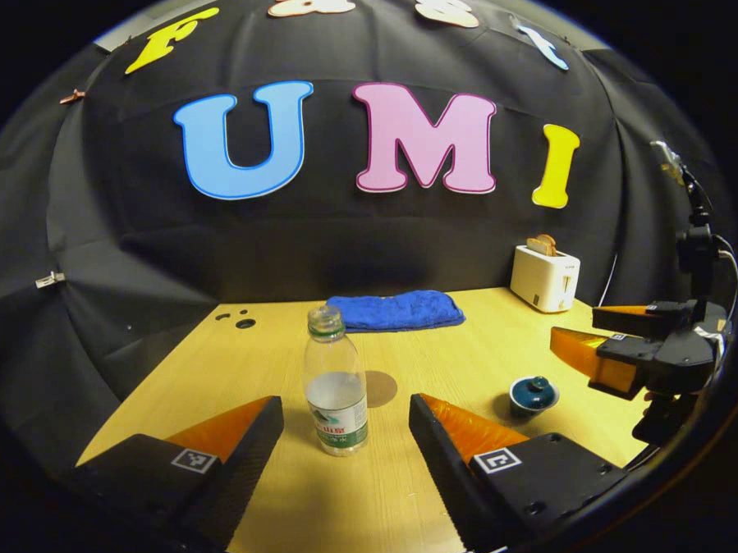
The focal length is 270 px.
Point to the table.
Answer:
(281,498)

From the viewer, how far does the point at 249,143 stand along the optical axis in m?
0.45

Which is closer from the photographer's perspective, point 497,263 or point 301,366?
point 301,366

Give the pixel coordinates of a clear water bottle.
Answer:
[335,386]

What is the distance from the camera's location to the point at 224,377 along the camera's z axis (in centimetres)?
39.2

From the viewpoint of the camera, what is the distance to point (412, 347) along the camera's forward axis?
494 millimetres

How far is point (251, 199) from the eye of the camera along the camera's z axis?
1.694 ft

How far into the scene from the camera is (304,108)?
17.09 inches

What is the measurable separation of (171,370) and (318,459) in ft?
1.18

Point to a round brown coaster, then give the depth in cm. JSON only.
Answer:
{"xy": [380, 388], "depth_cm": 38.4}

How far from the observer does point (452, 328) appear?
555mm

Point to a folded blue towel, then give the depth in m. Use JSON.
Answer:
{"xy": [396, 310], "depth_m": 0.605}

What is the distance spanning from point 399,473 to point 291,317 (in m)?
0.48

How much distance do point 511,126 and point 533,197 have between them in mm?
231

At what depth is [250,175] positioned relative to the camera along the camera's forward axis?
0.48 m

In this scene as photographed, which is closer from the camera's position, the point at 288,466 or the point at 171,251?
the point at 288,466

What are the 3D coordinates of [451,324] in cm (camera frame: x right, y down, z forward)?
(19.0, 12.2, 56.7)

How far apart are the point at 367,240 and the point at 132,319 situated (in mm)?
691

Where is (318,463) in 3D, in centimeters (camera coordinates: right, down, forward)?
(-5.6, 26.1, 24.1)

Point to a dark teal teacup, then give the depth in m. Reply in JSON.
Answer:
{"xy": [533, 395], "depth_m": 0.269}

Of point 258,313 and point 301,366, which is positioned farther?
point 258,313

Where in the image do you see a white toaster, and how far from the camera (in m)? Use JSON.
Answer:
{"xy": [545, 277], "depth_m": 0.578}

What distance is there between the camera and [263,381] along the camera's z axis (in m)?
0.39
